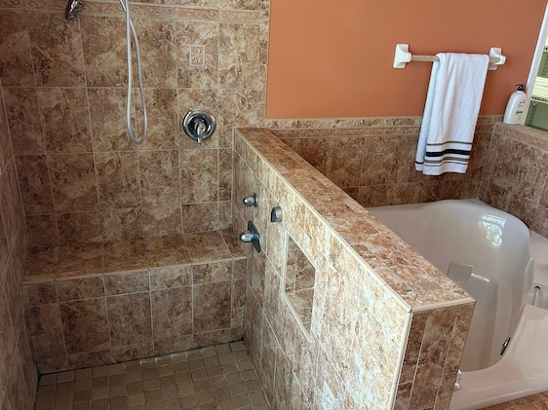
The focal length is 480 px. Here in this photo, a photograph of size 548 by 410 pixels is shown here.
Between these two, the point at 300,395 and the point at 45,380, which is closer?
the point at 300,395

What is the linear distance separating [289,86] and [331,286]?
1.21 metres

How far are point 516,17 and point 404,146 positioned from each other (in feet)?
2.88

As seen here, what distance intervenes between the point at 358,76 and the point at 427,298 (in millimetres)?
1555

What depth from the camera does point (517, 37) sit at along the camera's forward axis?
2560 millimetres

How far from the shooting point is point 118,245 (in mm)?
2289

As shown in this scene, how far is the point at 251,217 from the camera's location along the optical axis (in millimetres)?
2113

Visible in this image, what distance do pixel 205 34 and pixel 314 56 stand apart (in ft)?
1.70

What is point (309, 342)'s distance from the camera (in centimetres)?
155

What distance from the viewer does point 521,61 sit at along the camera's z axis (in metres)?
2.63

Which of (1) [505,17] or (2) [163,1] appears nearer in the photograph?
(2) [163,1]

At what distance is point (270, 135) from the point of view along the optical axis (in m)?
2.20

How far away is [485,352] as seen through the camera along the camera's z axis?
2.12 meters

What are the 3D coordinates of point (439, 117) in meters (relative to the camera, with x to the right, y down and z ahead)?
(0.85, -0.45, 2.44)

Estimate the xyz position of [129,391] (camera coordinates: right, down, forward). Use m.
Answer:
(-0.63, 0.82, 2.07)

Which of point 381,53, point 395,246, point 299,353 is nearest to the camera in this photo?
point 395,246

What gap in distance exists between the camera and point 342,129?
2422 millimetres

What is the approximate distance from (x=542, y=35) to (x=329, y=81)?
1.26m

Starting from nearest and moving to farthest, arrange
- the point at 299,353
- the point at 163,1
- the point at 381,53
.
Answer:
the point at 299,353
the point at 163,1
the point at 381,53

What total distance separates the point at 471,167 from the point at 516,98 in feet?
1.43

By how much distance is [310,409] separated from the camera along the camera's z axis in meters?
1.57

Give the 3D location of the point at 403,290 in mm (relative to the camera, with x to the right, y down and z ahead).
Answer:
(294, 195, 1078)

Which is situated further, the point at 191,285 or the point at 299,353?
the point at 191,285
